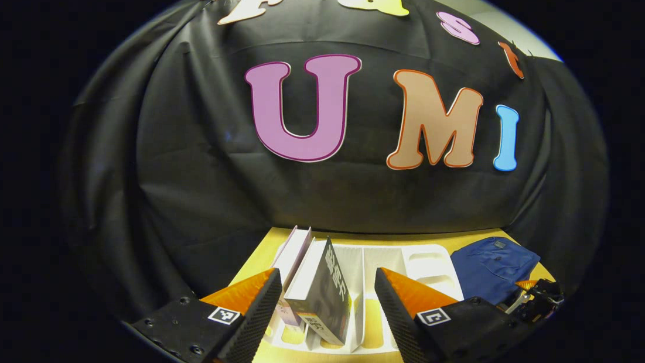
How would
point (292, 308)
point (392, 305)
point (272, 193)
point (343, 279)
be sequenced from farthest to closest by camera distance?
1. point (272, 193)
2. point (343, 279)
3. point (292, 308)
4. point (392, 305)

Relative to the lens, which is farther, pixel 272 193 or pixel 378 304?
pixel 272 193

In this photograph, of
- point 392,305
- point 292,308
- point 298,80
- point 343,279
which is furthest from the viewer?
point 298,80

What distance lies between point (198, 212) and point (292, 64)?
0.575 m

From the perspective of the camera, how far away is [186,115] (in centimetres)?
43.4

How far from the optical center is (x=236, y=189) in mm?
591

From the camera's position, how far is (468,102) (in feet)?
1.307

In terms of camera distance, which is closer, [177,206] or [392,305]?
[392,305]

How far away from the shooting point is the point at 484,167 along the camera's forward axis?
0.490 meters

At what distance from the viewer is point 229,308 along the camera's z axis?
70mm

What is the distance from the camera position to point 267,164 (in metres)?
0.541

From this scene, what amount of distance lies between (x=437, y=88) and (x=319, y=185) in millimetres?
479

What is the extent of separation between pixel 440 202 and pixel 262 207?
63.6 cm

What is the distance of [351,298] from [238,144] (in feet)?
1.847

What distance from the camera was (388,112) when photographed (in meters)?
0.434

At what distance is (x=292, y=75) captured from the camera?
41.4 centimetres

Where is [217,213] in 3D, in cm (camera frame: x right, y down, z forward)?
(-35.8, 11.9, 55.9)

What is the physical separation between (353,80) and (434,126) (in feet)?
0.864

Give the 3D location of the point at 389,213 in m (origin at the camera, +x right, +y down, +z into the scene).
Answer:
(0.230, 0.126, 0.603)

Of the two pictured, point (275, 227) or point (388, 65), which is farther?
point (275, 227)

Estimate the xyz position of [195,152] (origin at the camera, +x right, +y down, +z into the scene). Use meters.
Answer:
(-0.395, -0.106, 0.483)

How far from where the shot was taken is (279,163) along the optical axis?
1.756 feet

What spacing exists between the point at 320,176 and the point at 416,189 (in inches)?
12.08
